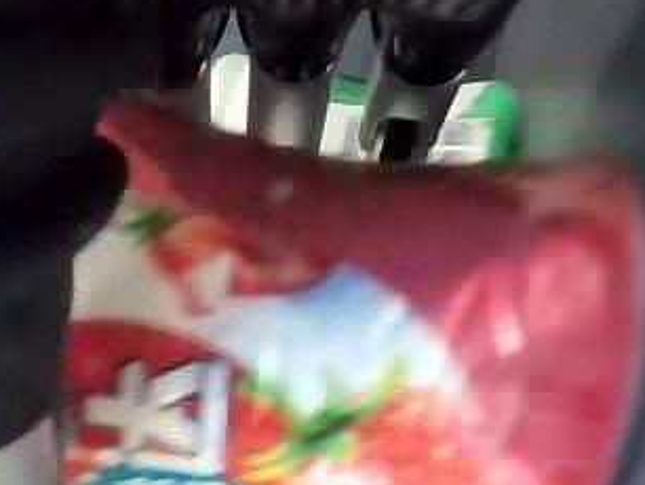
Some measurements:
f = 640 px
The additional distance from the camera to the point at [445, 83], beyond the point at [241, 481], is 2.9 centimetres.
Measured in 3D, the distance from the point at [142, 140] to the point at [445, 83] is 5.3 centimetres.
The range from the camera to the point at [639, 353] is 8.4 centimetres.
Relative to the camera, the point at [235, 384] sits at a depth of 8.0 centimetres.
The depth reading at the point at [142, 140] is 8.5 centimetres.
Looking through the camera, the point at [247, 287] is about 8.0 centimetres away.
